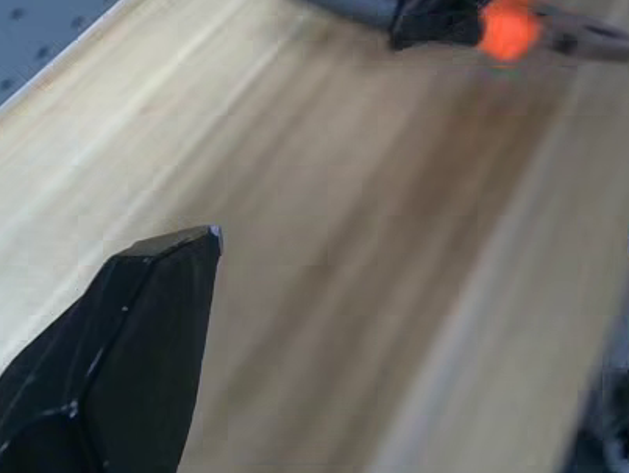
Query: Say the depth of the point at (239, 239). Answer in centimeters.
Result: 25.4 centimeters
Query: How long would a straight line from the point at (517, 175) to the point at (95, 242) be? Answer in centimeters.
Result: 17.6 centimeters
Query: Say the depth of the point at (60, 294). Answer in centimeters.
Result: 25.1 centimeters
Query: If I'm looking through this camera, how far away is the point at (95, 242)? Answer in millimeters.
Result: 260 millimeters
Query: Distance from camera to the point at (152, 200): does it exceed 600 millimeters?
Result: no
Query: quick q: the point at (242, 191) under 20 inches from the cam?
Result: yes
